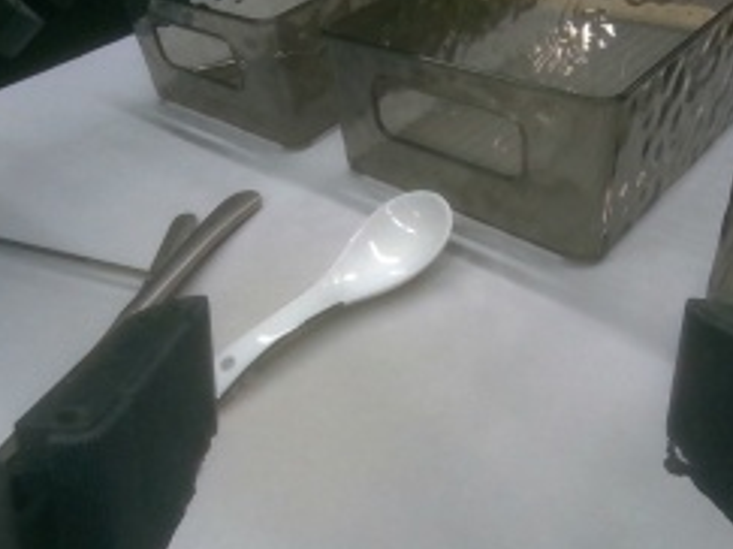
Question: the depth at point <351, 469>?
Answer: about 218 mm

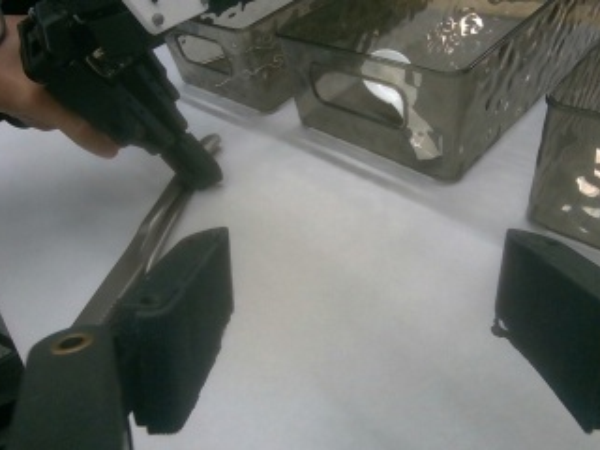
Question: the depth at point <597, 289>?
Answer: about 68 mm

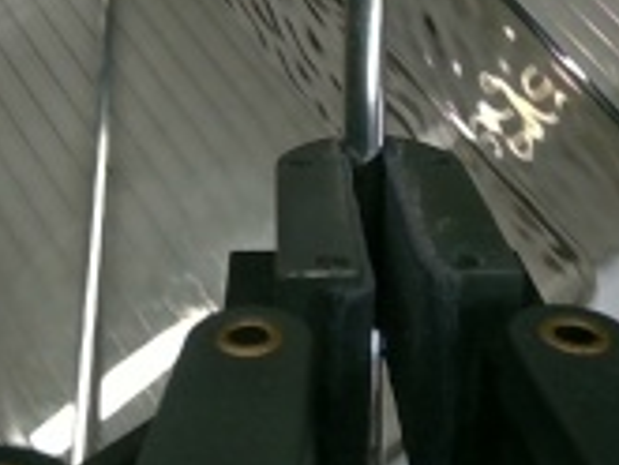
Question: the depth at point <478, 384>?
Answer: about 71 mm

